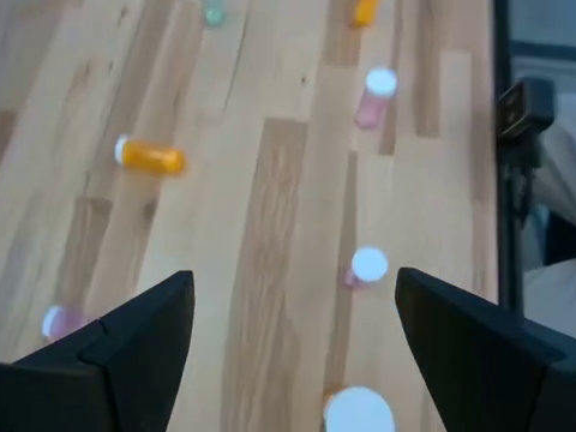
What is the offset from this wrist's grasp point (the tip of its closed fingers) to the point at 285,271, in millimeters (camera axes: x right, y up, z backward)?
(-5, -31, -245)

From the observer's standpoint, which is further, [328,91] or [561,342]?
[328,91]

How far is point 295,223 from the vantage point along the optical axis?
0.37m

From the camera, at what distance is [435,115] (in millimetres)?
416

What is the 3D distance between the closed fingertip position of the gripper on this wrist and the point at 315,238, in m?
0.26

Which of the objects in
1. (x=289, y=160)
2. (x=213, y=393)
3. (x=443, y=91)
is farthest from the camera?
(x=443, y=91)

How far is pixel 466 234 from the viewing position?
1.230ft

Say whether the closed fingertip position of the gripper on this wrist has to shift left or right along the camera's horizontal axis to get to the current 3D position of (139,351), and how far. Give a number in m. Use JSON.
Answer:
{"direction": "left", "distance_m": 0.029}

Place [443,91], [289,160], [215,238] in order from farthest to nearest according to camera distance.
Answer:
1. [443,91]
2. [289,160]
3. [215,238]

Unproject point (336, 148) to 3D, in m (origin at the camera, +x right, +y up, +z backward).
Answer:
(0.048, 0.069, -0.399)

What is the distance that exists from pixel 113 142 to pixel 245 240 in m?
0.17

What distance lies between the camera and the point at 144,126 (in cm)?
39.8

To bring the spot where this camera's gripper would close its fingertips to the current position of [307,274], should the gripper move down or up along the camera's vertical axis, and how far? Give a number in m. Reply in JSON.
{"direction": "down", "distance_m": 0.033}

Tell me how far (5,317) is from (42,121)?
20.4cm

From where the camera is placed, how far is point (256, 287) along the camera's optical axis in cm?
34.9

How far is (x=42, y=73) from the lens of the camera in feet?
1.36

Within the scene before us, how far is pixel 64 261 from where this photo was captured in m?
0.35

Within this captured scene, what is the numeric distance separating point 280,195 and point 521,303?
23.7 centimetres

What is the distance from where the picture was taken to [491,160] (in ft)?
1.32

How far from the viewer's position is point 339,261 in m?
0.36

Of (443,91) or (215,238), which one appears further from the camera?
(443,91)

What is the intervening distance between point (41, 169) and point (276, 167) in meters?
0.24

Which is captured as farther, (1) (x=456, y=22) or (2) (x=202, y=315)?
(1) (x=456, y=22)

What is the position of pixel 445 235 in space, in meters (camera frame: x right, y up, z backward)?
(0.146, -0.019, -0.374)

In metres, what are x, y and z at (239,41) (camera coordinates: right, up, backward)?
(-0.056, 0.198, -0.439)

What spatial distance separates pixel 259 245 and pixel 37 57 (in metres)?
0.34

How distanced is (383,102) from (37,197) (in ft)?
1.14
